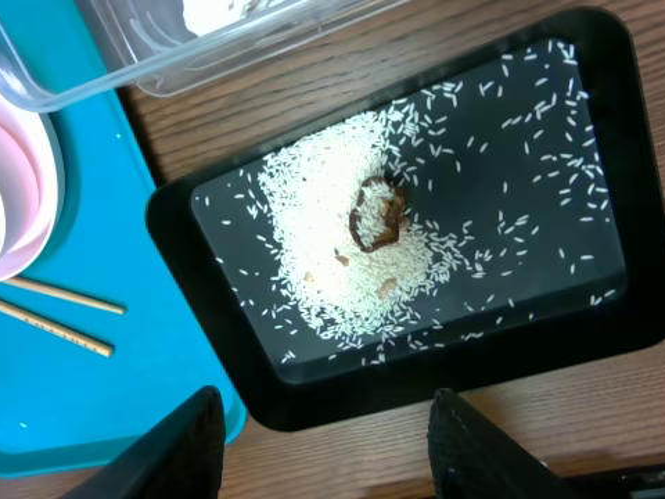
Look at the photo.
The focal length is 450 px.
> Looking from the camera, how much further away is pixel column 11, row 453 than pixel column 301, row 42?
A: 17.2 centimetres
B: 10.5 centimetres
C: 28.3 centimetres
A
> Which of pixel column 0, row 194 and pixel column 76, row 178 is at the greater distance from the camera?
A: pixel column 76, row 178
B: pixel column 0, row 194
A
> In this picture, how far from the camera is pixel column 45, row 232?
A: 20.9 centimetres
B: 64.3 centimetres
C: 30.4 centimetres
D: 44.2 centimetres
C
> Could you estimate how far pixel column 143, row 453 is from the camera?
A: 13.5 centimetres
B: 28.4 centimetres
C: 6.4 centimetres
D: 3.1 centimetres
C
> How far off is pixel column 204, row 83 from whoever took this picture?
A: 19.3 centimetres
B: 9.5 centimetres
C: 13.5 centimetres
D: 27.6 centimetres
D
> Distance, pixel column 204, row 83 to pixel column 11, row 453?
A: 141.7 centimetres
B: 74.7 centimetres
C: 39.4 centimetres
C
